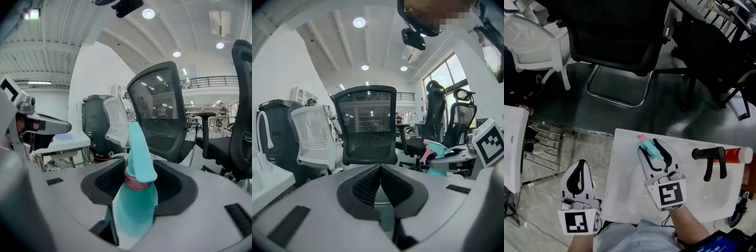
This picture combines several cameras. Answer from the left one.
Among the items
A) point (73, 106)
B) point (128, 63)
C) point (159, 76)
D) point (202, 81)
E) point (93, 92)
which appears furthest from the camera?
point (128, 63)

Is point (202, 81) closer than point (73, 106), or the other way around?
point (73, 106)

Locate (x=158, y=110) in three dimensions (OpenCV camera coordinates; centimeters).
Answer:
(22.3, -10.8, 47.3)

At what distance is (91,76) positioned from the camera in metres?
1.80

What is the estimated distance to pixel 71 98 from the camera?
140.8cm

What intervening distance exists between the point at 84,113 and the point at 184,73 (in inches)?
263.92

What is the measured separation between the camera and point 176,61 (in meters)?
3.53

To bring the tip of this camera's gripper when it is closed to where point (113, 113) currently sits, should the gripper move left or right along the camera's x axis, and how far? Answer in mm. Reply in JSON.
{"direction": "left", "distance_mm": 170}

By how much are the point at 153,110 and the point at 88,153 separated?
0.69 m

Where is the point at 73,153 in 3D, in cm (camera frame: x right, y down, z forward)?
(-47.1, 24.1, 58.6)

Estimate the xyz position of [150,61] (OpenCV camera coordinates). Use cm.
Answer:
(177.9, -525.6, 468.7)

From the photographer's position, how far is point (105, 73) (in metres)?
2.29

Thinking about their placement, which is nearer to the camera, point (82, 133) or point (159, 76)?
point (159, 76)

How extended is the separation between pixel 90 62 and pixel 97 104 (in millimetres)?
1685

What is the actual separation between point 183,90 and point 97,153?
5.25m

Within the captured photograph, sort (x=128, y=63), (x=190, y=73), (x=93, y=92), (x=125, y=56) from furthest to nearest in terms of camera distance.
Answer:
1. (x=128, y=63)
2. (x=125, y=56)
3. (x=190, y=73)
4. (x=93, y=92)

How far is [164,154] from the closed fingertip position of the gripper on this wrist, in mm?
394

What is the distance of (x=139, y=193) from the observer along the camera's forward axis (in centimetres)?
6.4

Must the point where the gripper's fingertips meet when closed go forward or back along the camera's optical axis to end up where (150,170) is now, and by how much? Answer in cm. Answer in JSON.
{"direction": "back", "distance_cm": 4.9}

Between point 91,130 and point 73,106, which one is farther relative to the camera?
point 73,106

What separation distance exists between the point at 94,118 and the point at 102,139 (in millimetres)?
343

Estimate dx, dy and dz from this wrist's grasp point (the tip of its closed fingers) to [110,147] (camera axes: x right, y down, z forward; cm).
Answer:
(-26.2, 30.7, 110.3)

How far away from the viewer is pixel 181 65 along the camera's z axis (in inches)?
137.84

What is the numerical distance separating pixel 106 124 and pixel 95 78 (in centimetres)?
165.8

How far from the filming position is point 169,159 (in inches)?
14.89

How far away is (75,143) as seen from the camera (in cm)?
55.9

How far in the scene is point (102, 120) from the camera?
3.710 feet
